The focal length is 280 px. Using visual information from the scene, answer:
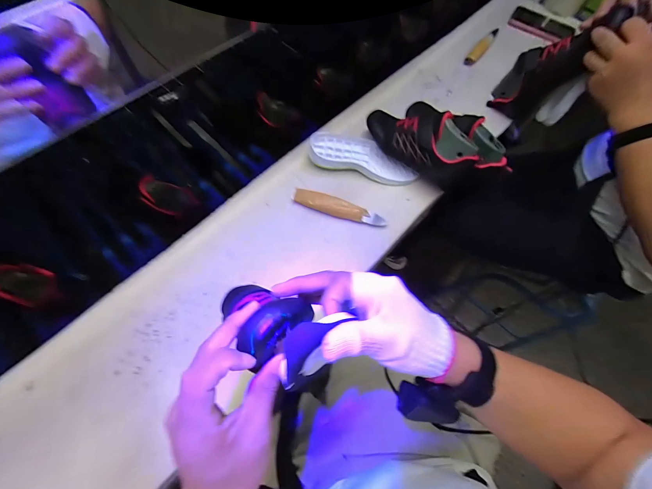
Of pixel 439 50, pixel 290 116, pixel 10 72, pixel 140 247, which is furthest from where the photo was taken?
pixel 439 50

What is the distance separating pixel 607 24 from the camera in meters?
0.435

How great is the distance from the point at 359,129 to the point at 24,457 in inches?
27.49

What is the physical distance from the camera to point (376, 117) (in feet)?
1.738

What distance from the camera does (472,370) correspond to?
0.264 meters

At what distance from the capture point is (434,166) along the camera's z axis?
481 mm

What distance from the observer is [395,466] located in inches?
14.84

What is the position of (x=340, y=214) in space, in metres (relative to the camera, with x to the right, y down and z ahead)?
(0.025, -0.052, 0.478)

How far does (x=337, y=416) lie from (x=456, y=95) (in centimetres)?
71.3

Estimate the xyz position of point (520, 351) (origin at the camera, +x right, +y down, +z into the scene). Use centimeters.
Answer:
(76.5, 42.0, 110.4)

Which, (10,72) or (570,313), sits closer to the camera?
(10,72)

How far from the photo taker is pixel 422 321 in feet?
0.817

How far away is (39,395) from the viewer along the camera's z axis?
37.3 cm

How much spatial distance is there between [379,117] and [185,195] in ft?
1.241

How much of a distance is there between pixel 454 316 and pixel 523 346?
25.9 centimetres

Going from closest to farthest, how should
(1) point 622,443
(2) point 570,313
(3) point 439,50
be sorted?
1. (1) point 622,443
2. (3) point 439,50
3. (2) point 570,313

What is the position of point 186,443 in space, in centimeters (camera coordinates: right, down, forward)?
(-9.2, 13.1, 18.6)

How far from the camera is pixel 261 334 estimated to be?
0.218m

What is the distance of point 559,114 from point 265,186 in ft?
1.999

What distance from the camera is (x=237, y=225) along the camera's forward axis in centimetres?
48.5

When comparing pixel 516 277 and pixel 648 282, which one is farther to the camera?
pixel 516 277

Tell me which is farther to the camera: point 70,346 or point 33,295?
point 33,295

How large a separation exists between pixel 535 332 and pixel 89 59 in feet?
4.528
